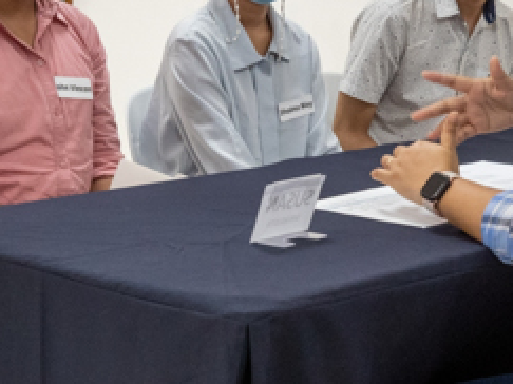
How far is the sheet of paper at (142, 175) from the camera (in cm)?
266.0
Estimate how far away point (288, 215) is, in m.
1.532
